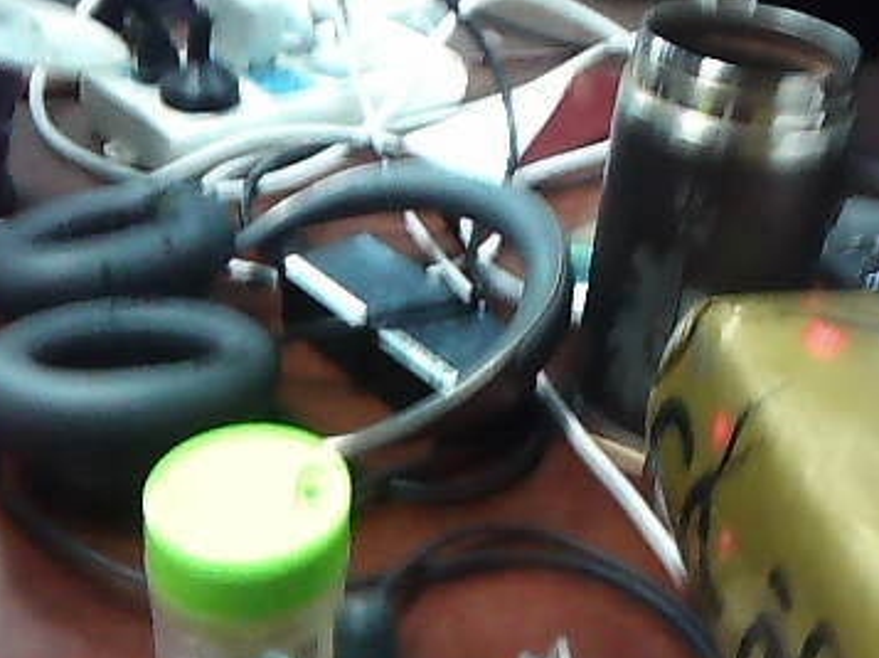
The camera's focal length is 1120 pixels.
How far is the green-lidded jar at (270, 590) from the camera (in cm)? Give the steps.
Actual size ≈ 4.8 cm
Edge pixels: (145, 586), (342, 593)
Size in the image = √((342 - 145)² + (593 - 586)²) = 197 px
Distance = focal length × actual size / size in the image = 1120 × 4.8 / 197 = 27.3 cm
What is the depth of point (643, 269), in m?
0.401
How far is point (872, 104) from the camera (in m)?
0.471
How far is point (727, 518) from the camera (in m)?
0.335
